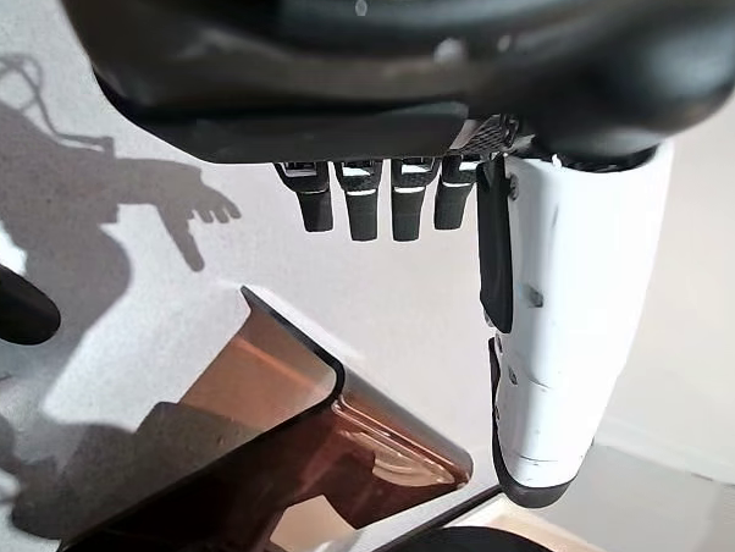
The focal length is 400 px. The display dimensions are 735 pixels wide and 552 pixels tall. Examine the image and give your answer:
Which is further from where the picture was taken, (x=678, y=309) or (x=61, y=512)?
(x=678, y=309)

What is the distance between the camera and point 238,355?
658mm

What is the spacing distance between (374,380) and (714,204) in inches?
49.45

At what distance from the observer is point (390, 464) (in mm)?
451

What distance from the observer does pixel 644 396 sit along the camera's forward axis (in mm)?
1491

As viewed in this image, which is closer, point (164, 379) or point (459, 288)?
point (164, 379)

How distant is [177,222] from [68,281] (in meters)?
0.15

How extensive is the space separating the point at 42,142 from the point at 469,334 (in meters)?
0.95

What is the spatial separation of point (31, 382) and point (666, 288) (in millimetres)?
1717

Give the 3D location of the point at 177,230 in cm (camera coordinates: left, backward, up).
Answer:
(27.6, -58.8, 6.8)

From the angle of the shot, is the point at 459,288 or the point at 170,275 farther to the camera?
the point at 459,288

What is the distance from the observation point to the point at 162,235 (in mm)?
576

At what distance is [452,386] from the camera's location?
1040mm

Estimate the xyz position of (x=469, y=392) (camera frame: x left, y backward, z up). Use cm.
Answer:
(-28.3, -109.5, -32.1)

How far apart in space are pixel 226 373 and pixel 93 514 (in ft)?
0.77

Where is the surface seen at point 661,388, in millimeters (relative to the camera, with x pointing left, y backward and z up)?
(-1095, -1444, -421)

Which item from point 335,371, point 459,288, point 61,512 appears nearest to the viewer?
point 335,371

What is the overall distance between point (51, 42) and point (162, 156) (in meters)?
0.17

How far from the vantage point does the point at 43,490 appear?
1.685ft

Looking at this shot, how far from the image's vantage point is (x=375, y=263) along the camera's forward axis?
2.774ft

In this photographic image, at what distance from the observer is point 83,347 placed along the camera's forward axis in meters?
0.53

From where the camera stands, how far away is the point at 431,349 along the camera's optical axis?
979mm

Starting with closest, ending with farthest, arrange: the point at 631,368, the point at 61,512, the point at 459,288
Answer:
the point at 61,512 < the point at 459,288 < the point at 631,368
